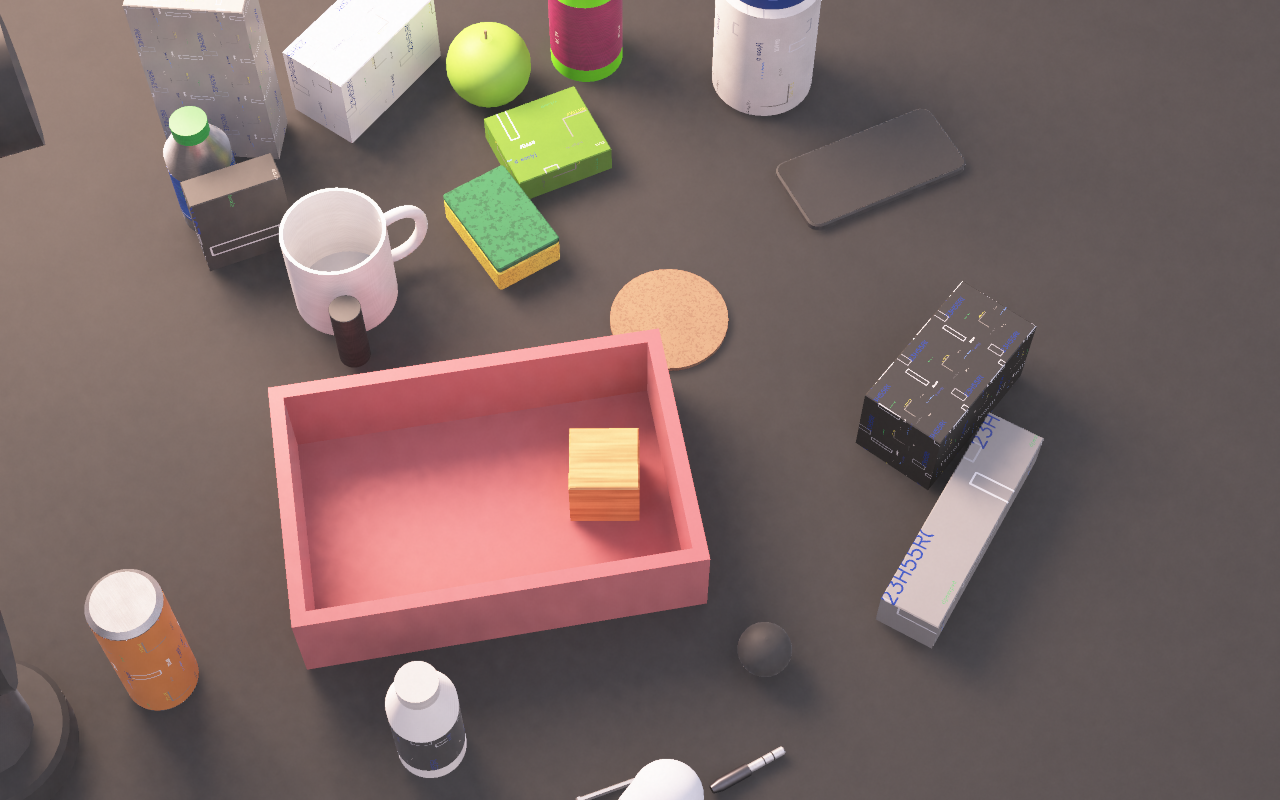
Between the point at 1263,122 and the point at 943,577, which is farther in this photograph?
the point at 1263,122

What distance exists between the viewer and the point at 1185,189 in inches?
65.64

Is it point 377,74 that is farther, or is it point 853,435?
point 377,74

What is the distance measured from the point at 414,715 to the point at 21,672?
0.303 m

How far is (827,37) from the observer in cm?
175.3

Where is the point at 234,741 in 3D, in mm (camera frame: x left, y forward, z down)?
(292, 1413, 246)

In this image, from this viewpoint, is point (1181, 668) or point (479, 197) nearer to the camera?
point (1181, 668)

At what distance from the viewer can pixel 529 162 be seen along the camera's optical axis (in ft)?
5.402

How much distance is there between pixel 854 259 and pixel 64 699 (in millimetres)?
714

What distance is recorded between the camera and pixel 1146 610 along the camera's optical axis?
146.7 centimetres

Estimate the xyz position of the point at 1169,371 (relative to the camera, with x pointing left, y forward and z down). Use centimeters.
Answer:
(-42.5, 157.4, -2.3)

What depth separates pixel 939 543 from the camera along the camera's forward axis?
4.766 ft

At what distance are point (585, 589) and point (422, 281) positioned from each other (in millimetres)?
343

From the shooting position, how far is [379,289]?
156.2 cm

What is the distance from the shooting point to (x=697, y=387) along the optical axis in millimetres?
1566

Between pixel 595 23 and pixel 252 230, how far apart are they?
1.109 ft

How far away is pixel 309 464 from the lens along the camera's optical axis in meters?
1.526
